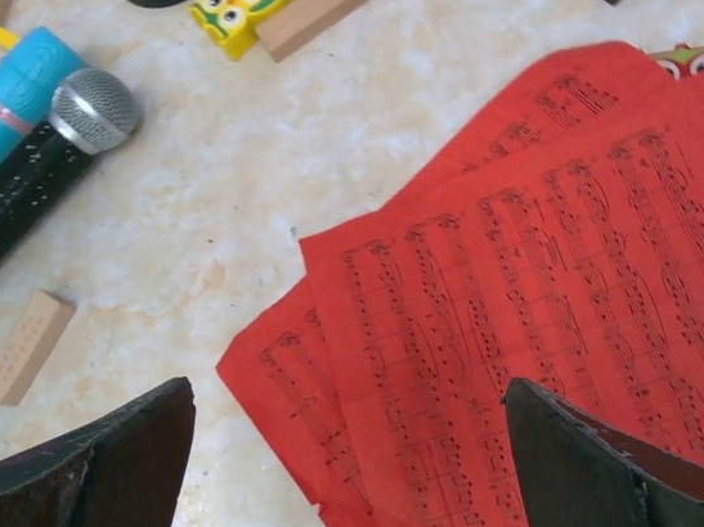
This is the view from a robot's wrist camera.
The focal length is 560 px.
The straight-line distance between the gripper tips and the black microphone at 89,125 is 11.9 in.
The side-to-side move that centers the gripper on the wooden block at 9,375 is 8.9 in to the left.
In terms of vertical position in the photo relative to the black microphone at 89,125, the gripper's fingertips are further down.
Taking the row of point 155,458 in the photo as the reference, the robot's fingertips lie above it.
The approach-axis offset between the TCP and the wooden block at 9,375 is 4.7 in.
